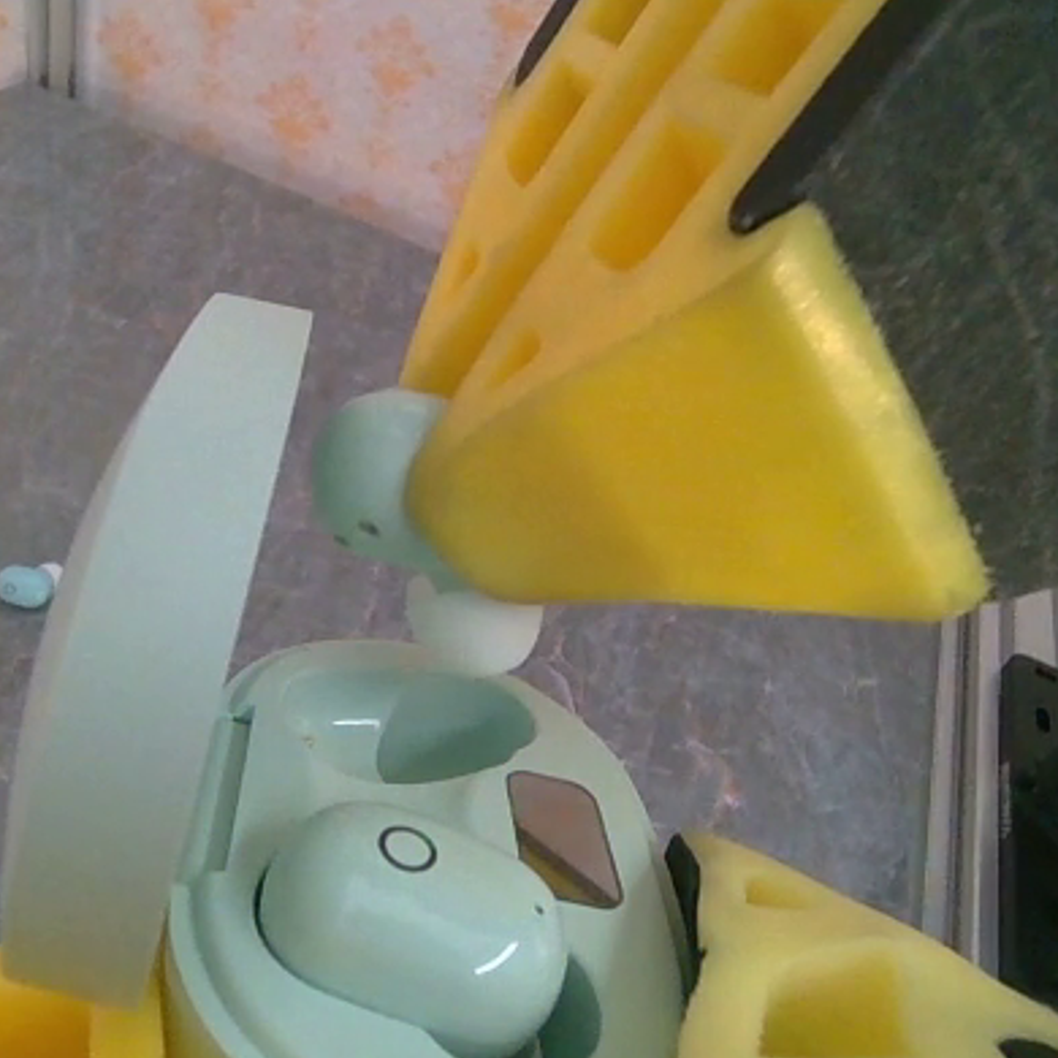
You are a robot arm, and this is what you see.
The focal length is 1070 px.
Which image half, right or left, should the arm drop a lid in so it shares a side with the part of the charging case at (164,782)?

left

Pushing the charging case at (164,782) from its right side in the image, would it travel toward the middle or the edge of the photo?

the edge

